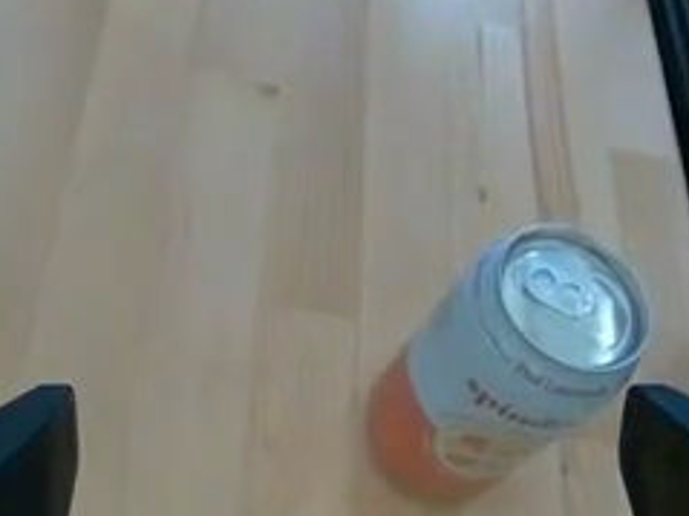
In camera coordinates, point x=454, y=410 has a depth of 33.4 centimetres.
The camera depth at point x=485, y=15 is 56.5 centimetres.
Point x=122, y=433 has a depth from the camera of 36.7 centimetres.
The straight-line distance between point x=353, y=70 and point x=485, y=15 is 10.6 centimetres.
Measured point to point, point x=650, y=108 and point x=33, y=491 are 52.9 centimetres apart.
